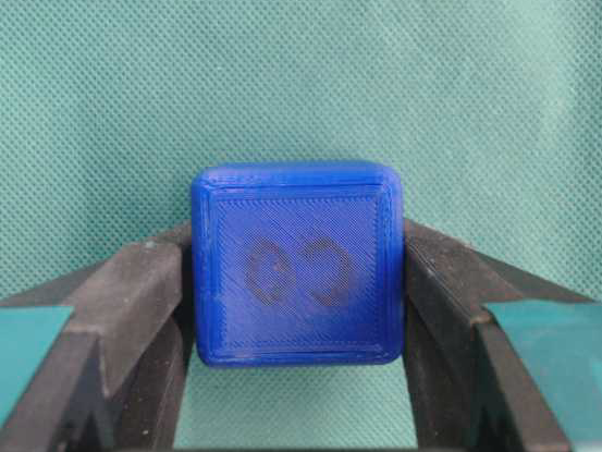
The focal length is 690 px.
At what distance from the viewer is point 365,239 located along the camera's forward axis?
128 millimetres

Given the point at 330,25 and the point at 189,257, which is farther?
the point at 330,25

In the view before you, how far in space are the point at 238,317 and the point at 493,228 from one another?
0.247ft

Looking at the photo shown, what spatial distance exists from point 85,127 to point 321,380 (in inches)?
3.36

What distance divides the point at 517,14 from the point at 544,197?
0.147 feet

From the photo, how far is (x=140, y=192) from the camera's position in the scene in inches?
6.61

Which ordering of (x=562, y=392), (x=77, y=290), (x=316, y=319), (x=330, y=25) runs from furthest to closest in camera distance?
(x=330, y=25) → (x=316, y=319) → (x=77, y=290) → (x=562, y=392)

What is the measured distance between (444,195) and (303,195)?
0.183ft

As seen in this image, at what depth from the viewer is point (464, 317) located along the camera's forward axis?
10.3cm

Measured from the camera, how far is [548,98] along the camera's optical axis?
6.66 inches

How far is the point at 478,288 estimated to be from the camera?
4.48 inches

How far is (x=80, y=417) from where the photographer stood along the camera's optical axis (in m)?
0.080

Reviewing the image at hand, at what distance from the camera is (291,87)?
0.545ft

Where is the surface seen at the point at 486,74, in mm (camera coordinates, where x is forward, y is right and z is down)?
(168, 45, -37)

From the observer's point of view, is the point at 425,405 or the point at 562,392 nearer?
the point at 562,392

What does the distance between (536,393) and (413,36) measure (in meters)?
0.104

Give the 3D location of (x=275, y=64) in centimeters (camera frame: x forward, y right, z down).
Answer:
(16.5, -0.6, -3.9)

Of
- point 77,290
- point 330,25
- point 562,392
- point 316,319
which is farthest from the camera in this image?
point 330,25

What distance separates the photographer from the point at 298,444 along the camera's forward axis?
0.177 metres

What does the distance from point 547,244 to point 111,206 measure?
0.108m

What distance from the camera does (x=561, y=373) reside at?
8.9cm

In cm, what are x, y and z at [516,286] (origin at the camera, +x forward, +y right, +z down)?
(11.3, 3.5, 1.0)

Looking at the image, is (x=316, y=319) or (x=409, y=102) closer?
(x=316, y=319)
